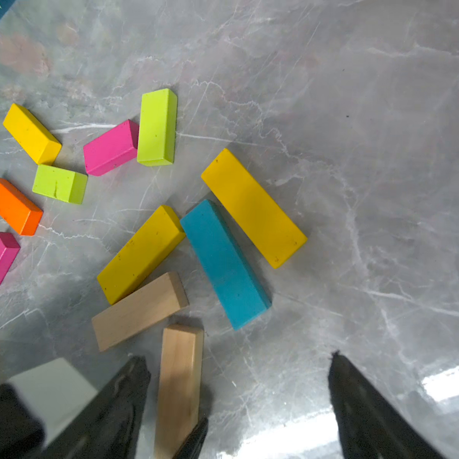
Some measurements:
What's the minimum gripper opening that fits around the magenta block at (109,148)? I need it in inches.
It's about 1.3 inches across.
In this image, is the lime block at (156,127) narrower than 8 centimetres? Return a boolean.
true
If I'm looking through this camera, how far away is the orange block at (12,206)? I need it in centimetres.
29.2 centimetres.
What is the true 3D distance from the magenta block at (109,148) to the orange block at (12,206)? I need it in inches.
The distance is about 5.8 inches.
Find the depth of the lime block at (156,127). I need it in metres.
Maybe 0.228 metres.
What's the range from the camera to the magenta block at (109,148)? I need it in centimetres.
24.5 centimetres, roughly.
